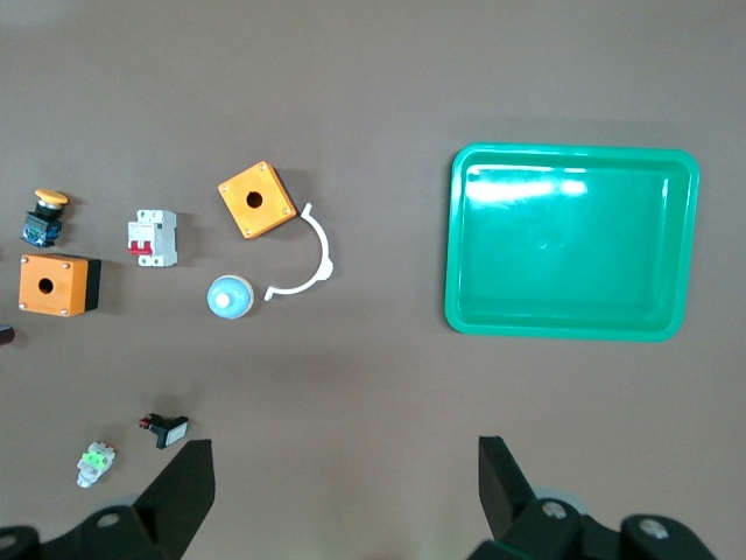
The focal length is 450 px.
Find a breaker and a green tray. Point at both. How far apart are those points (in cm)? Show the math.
Breaker: at (152, 236), depth ~ 60.1 cm
Green tray: at (571, 236), depth ~ 64.0 cm
Offset across the image ~ 57.8 cm
Depth offset = 64.0 - 60.1 = 3.9 cm
Distance = sqrt(offset across the image**2 + depth offset**2) = sqrt(57.8**2 + 3.9**2) = 57.9 cm
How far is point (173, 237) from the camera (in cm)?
65.1
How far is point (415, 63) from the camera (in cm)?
62.2
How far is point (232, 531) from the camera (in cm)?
71.2
